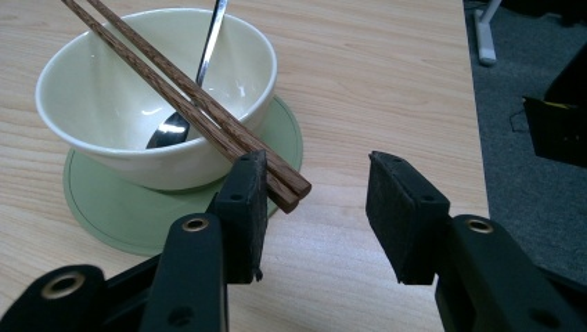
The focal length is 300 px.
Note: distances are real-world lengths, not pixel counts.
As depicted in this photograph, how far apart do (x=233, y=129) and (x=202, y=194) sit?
0.278 ft

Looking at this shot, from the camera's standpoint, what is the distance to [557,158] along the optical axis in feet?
3.429

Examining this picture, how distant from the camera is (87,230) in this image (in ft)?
0.570

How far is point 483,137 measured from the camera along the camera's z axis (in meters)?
1.108

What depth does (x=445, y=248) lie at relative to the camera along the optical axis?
0.071m

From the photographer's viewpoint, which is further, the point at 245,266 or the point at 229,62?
the point at 229,62

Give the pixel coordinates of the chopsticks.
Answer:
(187, 94)

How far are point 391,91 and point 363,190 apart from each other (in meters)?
0.107

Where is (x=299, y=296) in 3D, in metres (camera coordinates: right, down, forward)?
(0.004, 0.070, 0.159)

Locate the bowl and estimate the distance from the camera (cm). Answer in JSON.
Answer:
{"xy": [104, 89], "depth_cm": 18.5}

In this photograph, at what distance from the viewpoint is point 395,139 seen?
0.228 meters

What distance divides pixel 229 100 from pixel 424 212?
0.586ft

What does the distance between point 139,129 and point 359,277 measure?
17.2 cm

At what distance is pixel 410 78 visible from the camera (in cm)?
27.2

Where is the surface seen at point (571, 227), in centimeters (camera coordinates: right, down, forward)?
(84.5, 18.8, 90.9)

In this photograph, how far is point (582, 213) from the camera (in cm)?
93.9

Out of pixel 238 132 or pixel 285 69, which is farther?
pixel 285 69

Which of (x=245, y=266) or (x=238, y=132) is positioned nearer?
(x=245, y=266)

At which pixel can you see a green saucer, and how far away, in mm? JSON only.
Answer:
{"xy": [89, 201], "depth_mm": 184}

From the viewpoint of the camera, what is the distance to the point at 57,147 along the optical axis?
213 mm
